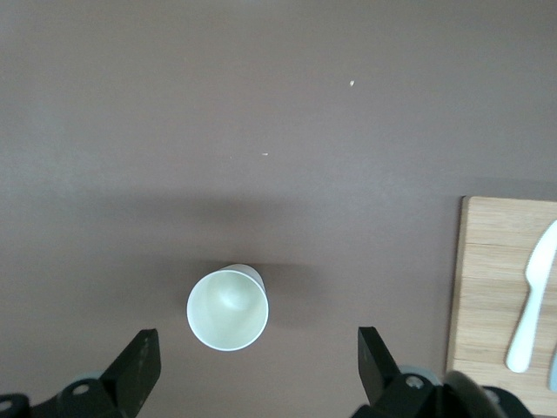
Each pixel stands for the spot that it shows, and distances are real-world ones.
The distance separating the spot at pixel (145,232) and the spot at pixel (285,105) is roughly 218 mm.
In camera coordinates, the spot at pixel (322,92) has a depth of 381 mm.
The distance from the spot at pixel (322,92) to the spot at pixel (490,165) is 208 mm.
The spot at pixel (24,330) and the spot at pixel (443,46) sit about 590 mm from each other.
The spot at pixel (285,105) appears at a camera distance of 383 mm.
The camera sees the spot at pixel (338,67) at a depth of 380 mm.
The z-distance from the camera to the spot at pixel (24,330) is 400 mm.
